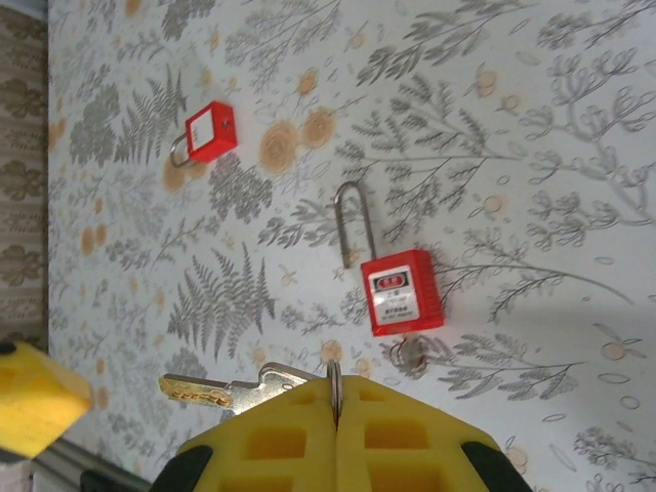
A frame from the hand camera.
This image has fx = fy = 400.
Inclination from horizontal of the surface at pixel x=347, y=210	0°
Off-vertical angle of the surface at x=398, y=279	89°
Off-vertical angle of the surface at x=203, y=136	89°
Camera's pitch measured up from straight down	38°
